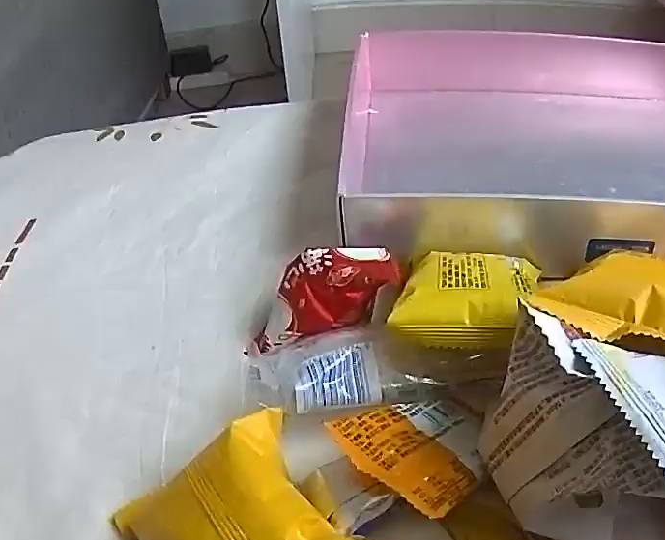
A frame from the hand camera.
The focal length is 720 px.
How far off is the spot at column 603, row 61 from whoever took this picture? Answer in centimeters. 44.7cm.
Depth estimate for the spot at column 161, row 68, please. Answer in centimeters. 116.9cm.
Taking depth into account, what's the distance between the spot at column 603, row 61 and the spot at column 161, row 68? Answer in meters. 0.881m.
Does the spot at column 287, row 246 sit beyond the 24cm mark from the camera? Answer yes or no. Yes.
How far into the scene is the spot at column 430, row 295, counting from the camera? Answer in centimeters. 26.0cm.
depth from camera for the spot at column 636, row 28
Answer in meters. 1.246m.
